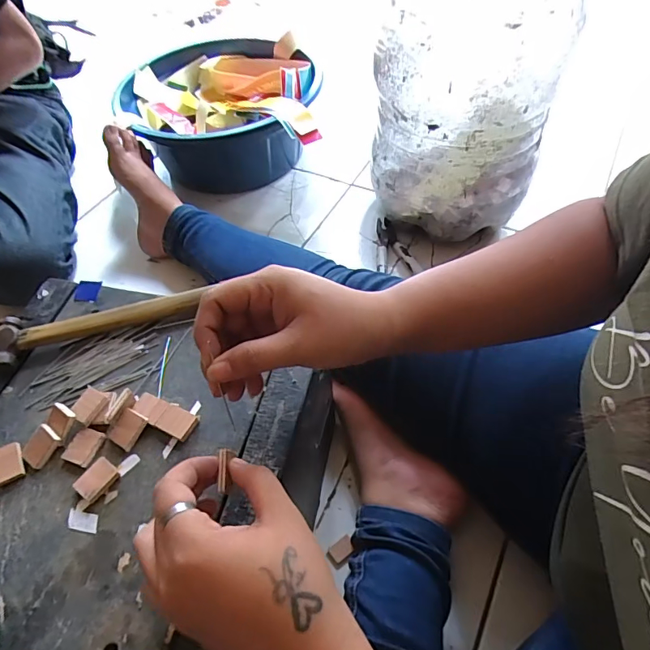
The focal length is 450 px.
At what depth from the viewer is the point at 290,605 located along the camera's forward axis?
0.666ft

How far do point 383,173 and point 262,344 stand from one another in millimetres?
484

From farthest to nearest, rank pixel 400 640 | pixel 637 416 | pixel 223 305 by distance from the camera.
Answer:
1. pixel 400 640
2. pixel 223 305
3. pixel 637 416

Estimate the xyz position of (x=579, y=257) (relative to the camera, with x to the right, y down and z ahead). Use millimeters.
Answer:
(167, -44, 294)

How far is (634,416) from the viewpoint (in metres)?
0.17

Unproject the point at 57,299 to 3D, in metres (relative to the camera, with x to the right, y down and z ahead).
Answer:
(-0.243, -0.023, 0.409)

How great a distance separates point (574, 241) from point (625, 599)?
0.680 ft

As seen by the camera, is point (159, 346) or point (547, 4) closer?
point (159, 346)

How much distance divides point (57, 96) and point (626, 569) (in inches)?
41.54

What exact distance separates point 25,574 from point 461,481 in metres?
0.35

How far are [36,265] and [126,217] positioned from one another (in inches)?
8.56

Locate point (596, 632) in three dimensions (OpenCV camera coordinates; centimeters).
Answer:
(16.4, 18.6, 27.3)

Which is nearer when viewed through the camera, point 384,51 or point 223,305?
point 223,305

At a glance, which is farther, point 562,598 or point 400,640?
point 400,640

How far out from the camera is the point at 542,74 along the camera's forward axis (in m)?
0.50

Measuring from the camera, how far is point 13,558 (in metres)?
0.28

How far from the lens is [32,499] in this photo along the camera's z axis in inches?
11.98

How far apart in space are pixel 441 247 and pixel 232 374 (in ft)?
1.74

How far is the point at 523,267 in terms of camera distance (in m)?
0.29

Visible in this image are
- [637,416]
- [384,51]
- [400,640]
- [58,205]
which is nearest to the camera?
[637,416]

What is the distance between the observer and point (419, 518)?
41.8cm

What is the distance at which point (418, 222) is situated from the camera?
26.18 inches

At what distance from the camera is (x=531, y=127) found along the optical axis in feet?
1.85
